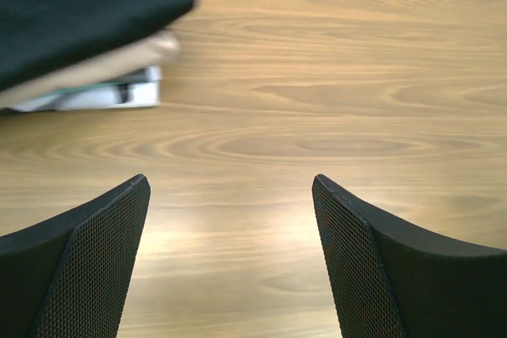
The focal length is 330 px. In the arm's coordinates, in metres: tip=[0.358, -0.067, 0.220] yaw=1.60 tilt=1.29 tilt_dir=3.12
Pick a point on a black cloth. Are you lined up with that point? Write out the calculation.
Black cloth: at (58, 2)
Spot straight below the gripper: (202, 238)
Offset right in the picture ≈ -0.137 m
Offset up in the picture ≈ 0.175 m
Picture right, in the arm's axes = (cos(yaw), sin(yaw)) = (cos(1.60), sin(1.60)) = (-0.029, 1.000)
Picture up, in the arm's axes = (-sin(yaw), cos(yaw)) = (-1.000, -0.029)
Move = offset right × picture right + offset up × picture up = -0.137 × (-0.029, 1.000) + 0.175 × (-1.000, -0.029) = (-0.171, -0.142) m
Target = tip + move = (0.358, -0.067) + (-0.171, -0.142) = (0.187, -0.209) m
Distance to move = √((-0.171)² + (-0.142)²) = 0.222 m
Lined up (within 0.02 m)? 0.222 ≥ 0.02, so no
